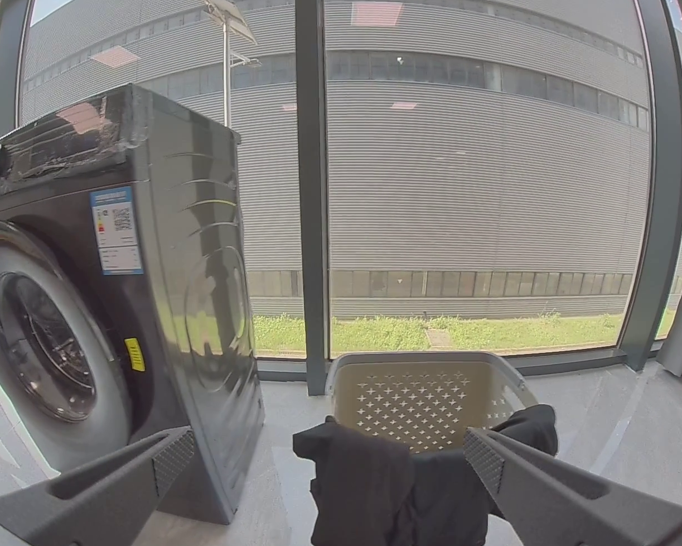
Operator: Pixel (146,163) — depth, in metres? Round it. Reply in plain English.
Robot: Roughly 0.30 m.
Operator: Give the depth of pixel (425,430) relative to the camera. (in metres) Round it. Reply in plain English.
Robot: It's 0.67 m away.
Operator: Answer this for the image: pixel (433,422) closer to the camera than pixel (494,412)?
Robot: Nope
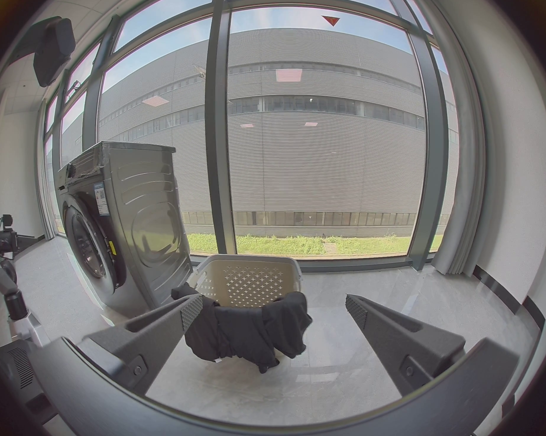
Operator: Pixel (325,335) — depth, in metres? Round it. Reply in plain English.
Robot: Roughly 0.58 m.
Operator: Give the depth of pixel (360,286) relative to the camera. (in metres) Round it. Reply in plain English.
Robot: It's 0.87 m away.
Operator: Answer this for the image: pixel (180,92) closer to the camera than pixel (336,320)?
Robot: Nope
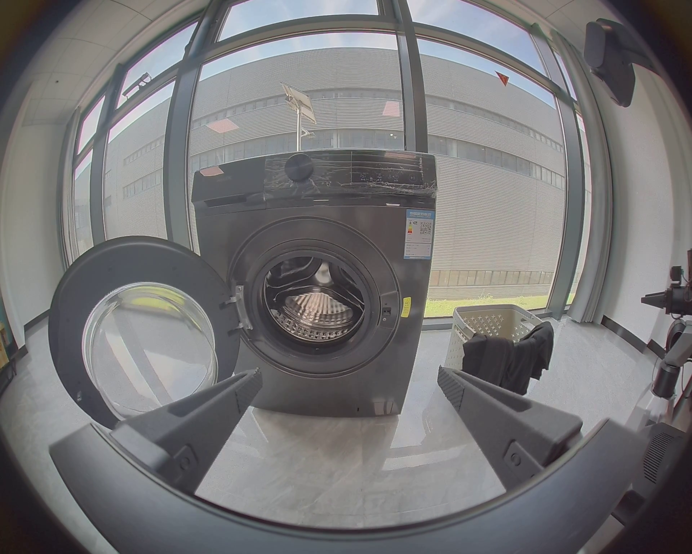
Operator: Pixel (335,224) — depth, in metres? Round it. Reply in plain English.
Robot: Roughly 0.39 m.
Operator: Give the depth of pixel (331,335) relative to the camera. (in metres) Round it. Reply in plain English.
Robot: It's 0.56 m away.
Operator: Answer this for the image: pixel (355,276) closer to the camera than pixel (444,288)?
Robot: Yep
